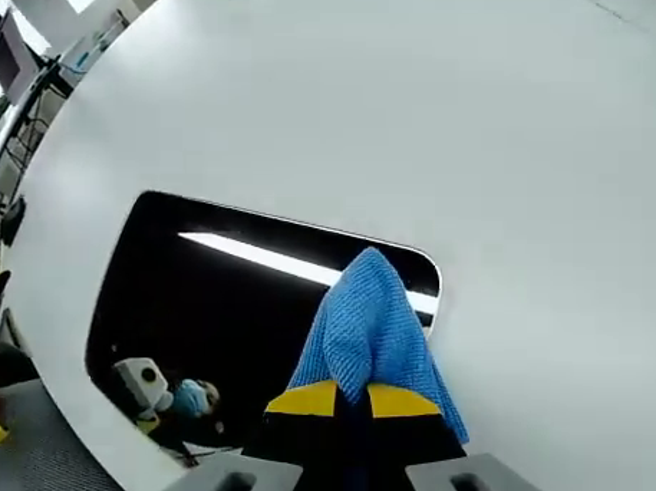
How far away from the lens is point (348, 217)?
0.16 metres

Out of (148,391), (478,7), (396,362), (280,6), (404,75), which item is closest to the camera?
(396,362)

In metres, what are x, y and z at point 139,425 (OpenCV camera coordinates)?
(-0.126, 0.120, 0.146)

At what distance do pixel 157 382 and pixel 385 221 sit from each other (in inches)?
6.60

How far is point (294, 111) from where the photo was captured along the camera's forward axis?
0.656 ft

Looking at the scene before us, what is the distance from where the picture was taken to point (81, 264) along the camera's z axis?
0.22 m

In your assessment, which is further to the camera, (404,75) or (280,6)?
(280,6)

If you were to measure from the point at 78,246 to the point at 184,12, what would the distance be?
464 millimetres

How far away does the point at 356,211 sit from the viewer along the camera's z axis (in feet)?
0.53

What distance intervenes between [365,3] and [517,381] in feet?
1.16

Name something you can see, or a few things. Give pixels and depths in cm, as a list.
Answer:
- blue cloth [366, 329]: 10.7 cm
- white bench [435, 85]: 18.1 cm

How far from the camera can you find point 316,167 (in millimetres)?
177

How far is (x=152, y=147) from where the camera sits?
23.5cm

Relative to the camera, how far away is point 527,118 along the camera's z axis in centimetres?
15.6

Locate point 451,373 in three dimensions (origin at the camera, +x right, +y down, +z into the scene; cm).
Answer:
(5.7, 5.9, 12.2)

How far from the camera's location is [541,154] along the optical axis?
146 millimetres

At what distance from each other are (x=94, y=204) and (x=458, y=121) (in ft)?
1.08

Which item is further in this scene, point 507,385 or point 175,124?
point 175,124
